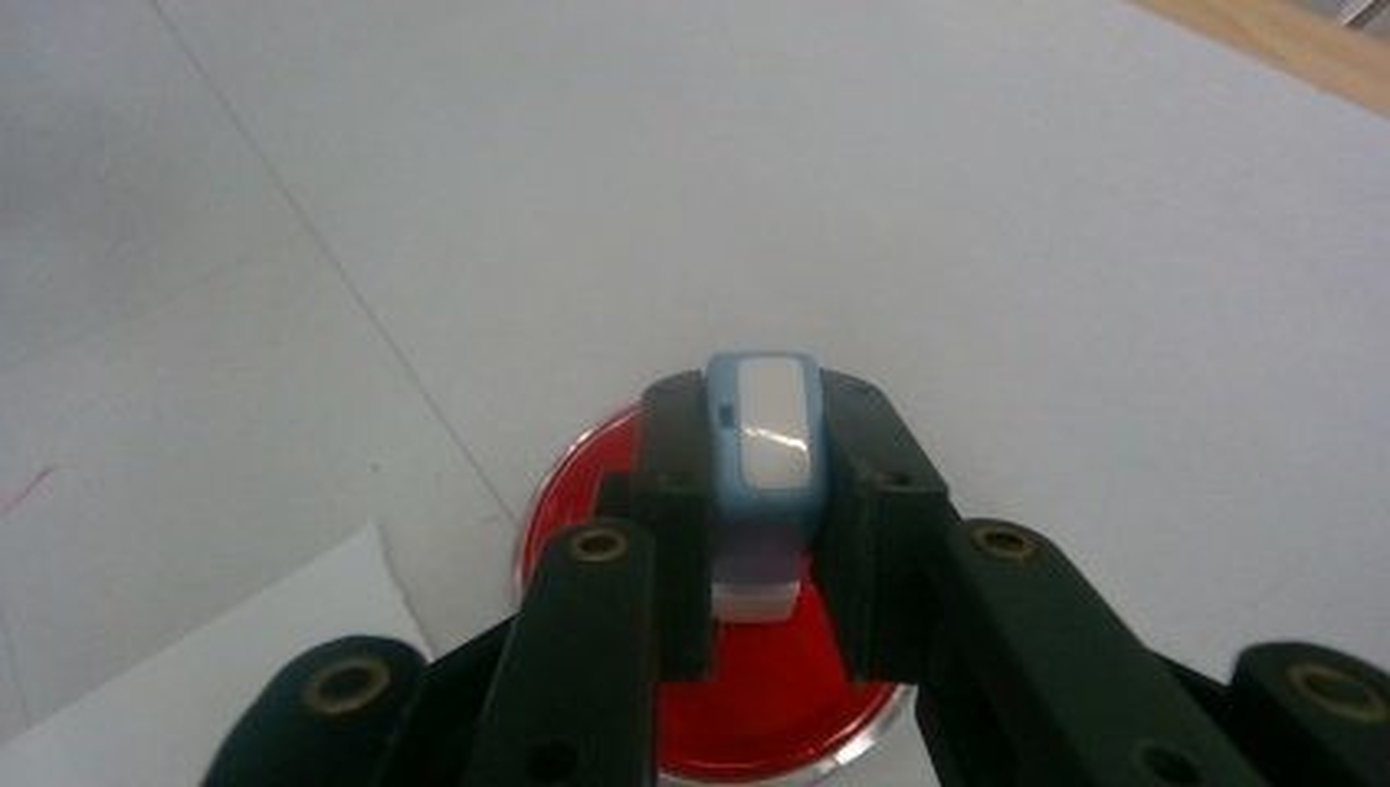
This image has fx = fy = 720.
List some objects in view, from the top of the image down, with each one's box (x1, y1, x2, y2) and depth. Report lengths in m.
1. red round lid: [521, 407, 898, 784]; 0.122 m
2. white paper sheet: [0, 528, 429, 787]; 0.131 m

